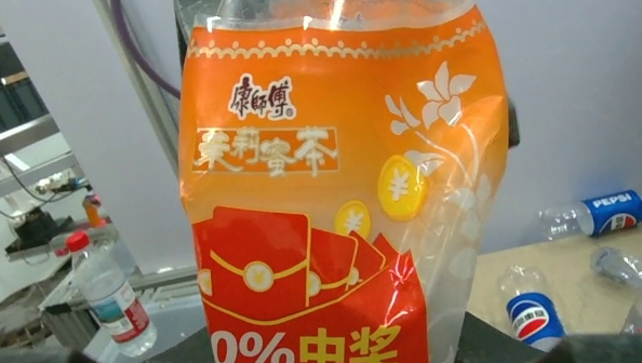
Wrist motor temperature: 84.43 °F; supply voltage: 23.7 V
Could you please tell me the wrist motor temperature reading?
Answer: The wrist motor temperature is 84.43 °F.
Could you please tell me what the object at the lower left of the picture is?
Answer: It is a clear plastic bottle with a red cap.
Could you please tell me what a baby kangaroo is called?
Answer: A joey
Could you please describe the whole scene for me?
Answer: A clear plastic item with an orange and red label, printed with Chinese text, red envelopes and gold coins, fills the middle of the view. Several plastic bottles lie or stand around it, in front of pale walls. On the far left there is a cluttered area with metal framing and cables.
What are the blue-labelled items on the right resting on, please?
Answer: On a tan surface
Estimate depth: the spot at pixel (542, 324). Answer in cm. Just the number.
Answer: 53.8
